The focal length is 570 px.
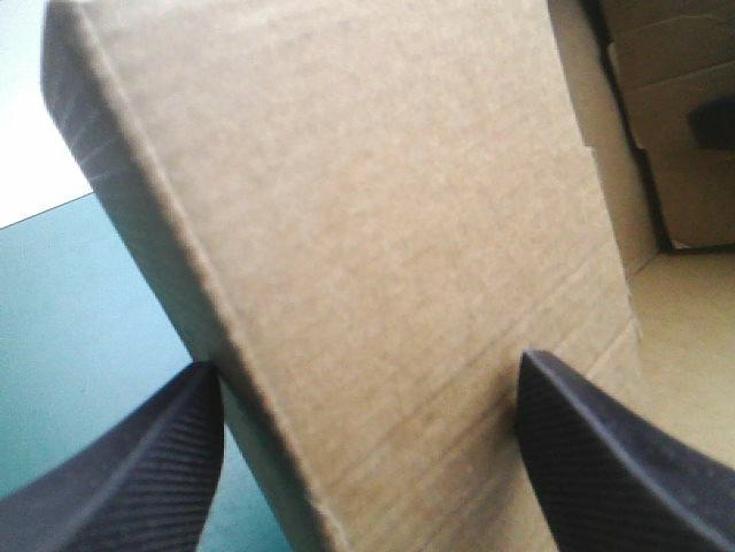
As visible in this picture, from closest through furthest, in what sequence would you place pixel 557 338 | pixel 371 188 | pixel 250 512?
pixel 371 188
pixel 557 338
pixel 250 512

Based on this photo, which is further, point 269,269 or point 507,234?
point 507,234

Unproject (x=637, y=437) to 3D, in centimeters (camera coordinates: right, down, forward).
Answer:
(3.9, 2.7, 8.2)

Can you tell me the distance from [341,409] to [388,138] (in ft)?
0.172

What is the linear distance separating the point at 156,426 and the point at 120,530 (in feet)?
0.059

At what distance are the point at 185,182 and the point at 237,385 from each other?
4.1cm

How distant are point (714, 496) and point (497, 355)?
0.061 metres

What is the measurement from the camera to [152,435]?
0.087 m

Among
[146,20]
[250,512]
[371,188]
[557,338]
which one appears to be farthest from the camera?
[250,512]

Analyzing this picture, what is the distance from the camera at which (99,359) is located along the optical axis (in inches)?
18.33

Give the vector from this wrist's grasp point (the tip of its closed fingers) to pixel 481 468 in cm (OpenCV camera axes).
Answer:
(2.4, 1.6, 0.3)

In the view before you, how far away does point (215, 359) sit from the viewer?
11.3 cm

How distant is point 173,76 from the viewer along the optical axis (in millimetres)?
88

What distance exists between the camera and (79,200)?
1.829ft

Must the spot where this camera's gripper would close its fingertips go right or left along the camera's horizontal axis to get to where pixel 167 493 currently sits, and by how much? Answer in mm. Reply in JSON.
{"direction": "left", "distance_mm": 32}

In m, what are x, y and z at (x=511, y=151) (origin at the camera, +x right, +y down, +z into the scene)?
(0.035, -0.023, 0.134)

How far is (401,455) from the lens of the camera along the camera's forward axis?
0.110 meters

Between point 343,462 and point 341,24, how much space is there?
3.17 inches

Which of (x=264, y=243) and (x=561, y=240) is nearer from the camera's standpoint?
(x=264, y=243)

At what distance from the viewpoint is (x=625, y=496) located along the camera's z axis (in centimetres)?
7.5

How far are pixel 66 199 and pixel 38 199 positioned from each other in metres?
0.023

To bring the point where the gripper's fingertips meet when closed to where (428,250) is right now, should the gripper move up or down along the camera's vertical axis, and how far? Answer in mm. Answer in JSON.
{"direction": "up", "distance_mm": 31}

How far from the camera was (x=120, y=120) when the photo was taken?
0.084m

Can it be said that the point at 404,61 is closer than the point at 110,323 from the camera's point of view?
Yes

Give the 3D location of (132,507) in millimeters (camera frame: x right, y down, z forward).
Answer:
(-31, 35, 78)

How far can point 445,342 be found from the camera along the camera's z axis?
11.8cm

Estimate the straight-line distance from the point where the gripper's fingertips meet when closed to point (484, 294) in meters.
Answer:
0.033
